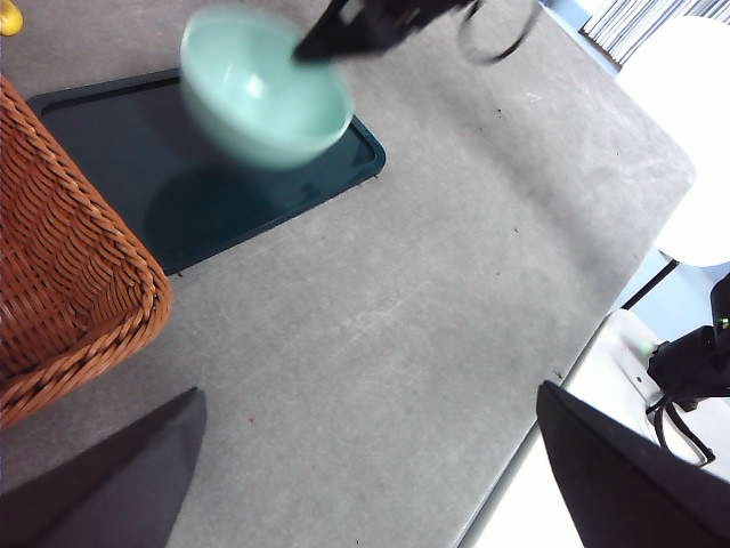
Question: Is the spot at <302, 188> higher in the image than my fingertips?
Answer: Yes.

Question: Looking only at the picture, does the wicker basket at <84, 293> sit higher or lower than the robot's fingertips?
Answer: The wicker basket at <84, 293> is higher in the picture.

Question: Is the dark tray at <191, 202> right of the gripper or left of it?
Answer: Left, no doubt.

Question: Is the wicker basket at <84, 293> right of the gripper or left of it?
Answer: Left, no doubt.

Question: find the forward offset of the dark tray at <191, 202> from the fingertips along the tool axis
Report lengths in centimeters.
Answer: About 27.3 cm.

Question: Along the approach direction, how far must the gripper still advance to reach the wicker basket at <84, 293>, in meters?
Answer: Something like 0.169 m.

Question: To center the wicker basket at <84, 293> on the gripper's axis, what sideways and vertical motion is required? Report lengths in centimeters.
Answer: Go 16.5 cm to the left and 4.3 cm down.

